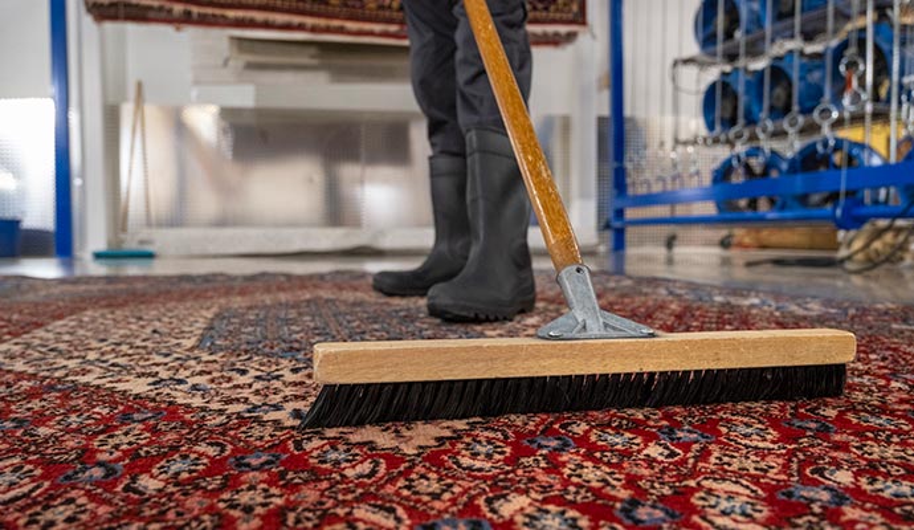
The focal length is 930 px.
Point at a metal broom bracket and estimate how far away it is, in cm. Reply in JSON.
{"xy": [587, 313], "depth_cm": 107.4}
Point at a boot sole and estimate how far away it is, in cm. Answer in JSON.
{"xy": [478, 312], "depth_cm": 161.2}
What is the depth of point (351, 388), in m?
0.993
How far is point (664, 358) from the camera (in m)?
1.037
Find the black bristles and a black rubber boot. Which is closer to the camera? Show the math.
Black bristles: at (563, 392), depth ≈ 104.2 cm
Black rubber boot: at (492, 240), depth ≈ 166.9 cm
Depths: 104.2 < 166.9
Closer to the camera: black bristles
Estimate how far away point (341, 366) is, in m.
0.966
